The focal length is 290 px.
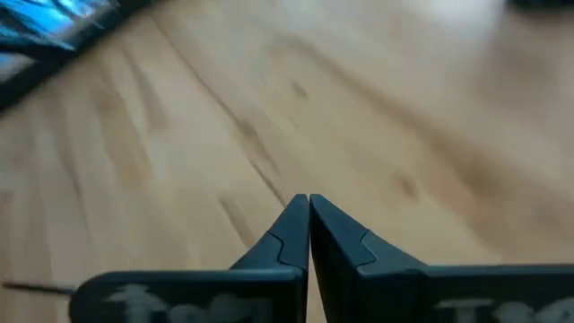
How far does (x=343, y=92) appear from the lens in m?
0.284

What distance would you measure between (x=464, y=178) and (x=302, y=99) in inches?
6.30

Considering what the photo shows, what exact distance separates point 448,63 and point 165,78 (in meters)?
0.334

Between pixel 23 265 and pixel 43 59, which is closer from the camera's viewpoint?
pixel 23 265

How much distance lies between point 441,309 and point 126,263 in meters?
0.294

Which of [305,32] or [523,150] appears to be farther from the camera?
[305,32]

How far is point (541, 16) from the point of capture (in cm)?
25.6

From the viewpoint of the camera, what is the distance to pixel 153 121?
351 mm

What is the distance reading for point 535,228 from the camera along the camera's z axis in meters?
0.184

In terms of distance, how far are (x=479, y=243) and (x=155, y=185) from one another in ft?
0.937

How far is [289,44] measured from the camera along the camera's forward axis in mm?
343

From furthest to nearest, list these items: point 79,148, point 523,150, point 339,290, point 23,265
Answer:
1. point 79,148
2. point 23,265
3. point 523,150
4. point 339,290

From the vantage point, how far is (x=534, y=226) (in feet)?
0.607

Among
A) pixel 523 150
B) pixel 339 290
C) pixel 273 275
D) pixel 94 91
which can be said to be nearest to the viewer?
pixel 273 275

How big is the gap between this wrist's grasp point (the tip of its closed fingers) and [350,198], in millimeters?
130

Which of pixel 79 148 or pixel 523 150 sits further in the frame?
pixel 79 148

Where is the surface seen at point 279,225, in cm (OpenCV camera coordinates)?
(-0.2, 1.8, 7.7)

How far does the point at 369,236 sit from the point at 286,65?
284mm

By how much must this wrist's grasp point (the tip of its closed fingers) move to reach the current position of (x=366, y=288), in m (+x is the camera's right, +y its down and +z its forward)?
(0.005, 0.006, -0.055)

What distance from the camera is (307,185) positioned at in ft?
0.816

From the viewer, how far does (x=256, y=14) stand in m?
0.394

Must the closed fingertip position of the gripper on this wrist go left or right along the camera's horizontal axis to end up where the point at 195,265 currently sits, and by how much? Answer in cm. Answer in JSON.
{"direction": "left", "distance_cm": 8.6}

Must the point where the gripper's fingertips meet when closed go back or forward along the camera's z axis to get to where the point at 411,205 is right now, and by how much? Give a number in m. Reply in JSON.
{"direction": "forward", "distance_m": 0.106}

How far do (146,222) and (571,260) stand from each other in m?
0.323

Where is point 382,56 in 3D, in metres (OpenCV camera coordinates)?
(0.098, -0.104, 0.292)

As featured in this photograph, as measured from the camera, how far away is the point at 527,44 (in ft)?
0.815

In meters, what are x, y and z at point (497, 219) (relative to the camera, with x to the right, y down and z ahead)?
(0.142, 0.040, 0.193)
